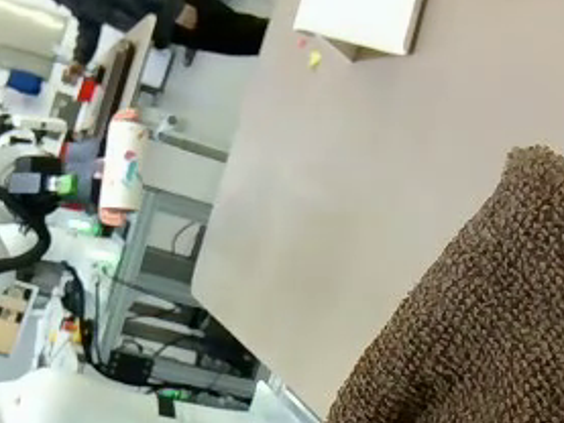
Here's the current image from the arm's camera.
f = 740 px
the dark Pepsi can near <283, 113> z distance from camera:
Not found.
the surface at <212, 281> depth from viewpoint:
1024 mm.
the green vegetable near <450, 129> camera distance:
Green vegetable not found.
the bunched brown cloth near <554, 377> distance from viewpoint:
102 mm.
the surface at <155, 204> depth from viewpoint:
2292 mm.
